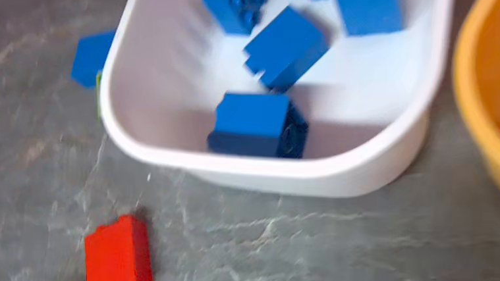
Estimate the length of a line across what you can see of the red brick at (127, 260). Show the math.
Real span ≈ 3.6 cm
Edges: (86, 262), (151, 260)
Span in pixels = sqrt((151 - 86)^2 + (262 - 260)^2) = 65 px
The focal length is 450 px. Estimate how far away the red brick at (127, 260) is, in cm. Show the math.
Depth = focal length * real span / span in pixels = 450 * 3.6 / 65 = 24.9 cm
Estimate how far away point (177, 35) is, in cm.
26.5
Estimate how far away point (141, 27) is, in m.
0.24
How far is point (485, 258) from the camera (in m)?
0.20
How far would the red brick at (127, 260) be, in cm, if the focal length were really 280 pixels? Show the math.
Depth = focal length * real span / span in pixels = 280 * 3.6 / 65 = 15.5 cm
